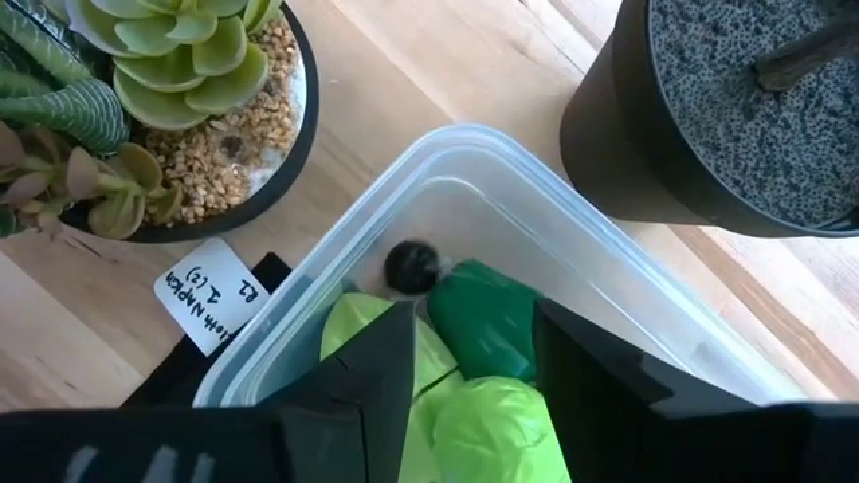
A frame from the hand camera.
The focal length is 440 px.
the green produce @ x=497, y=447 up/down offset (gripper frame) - down by 4.3cm
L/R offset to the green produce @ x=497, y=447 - right by 0.6cm
